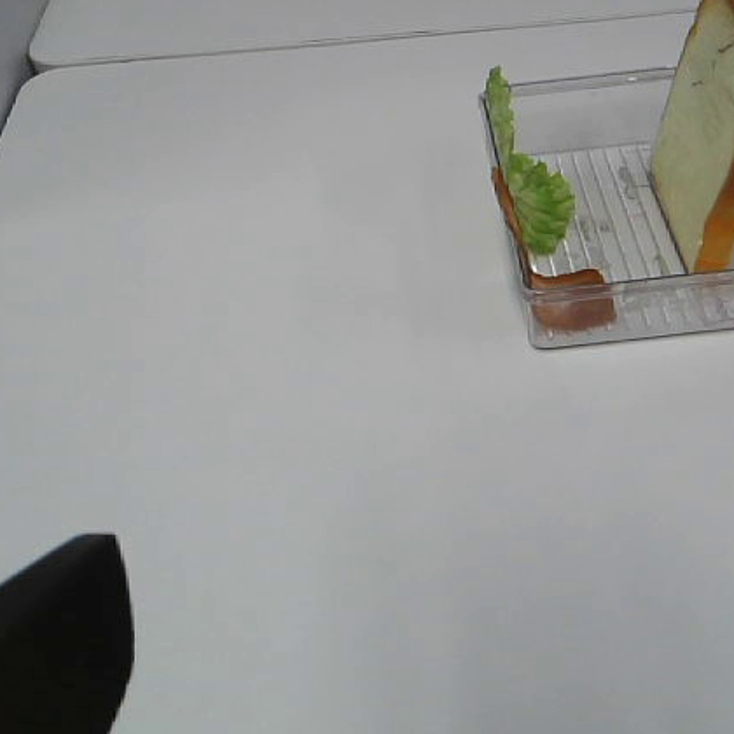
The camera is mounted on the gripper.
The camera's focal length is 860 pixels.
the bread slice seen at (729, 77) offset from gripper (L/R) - Right: 14.5 cm
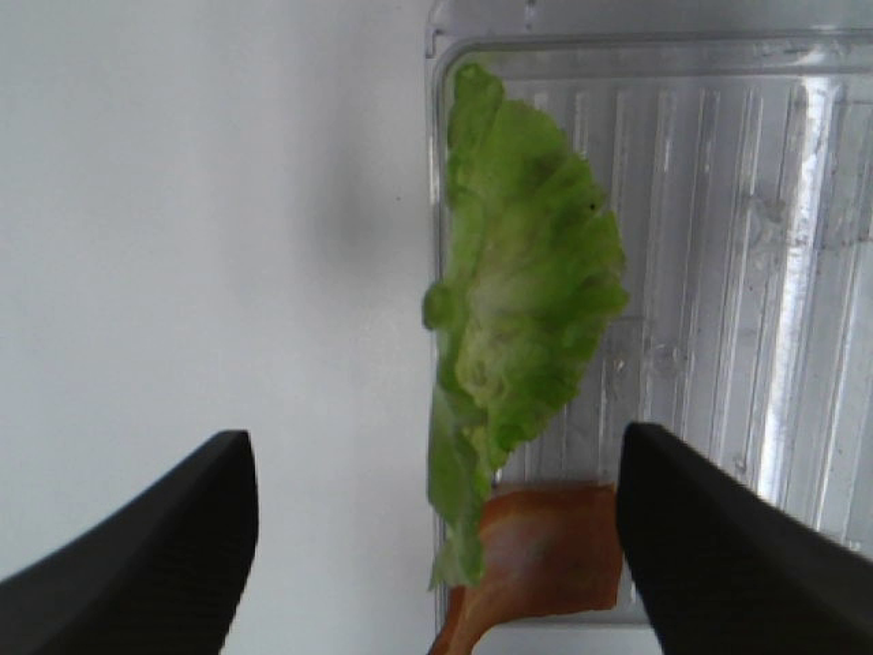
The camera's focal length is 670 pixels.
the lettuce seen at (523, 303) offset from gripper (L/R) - Right: 2.6 cm
